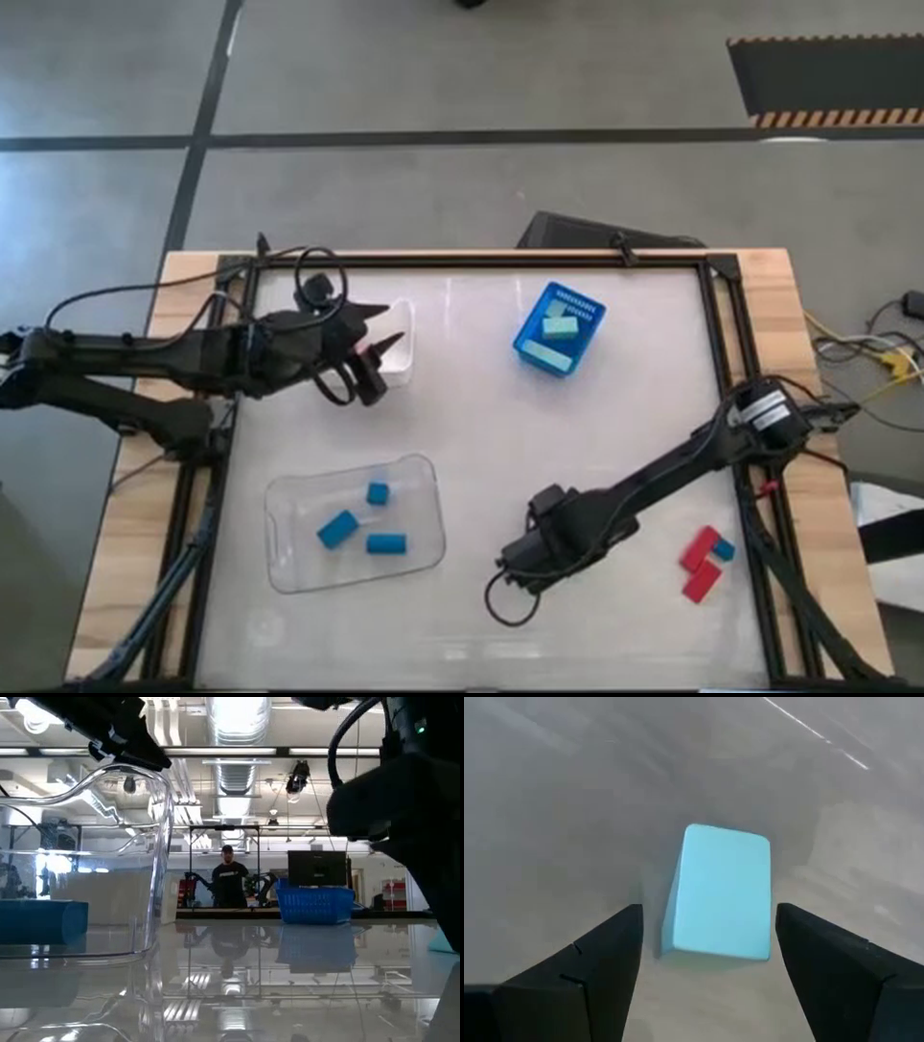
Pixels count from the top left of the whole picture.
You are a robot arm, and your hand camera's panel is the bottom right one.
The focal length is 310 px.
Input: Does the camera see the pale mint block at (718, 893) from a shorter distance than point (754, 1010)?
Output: yes
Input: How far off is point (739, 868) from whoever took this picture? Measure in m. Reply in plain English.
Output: In this image, the depth of point (739, 868) is roughly 0.096 meters.
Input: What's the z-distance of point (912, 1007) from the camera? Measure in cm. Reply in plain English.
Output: From the viewpoint of this photo, point (912, 1007) is 5.2 centimeters away.
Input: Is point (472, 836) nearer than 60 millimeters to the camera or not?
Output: no
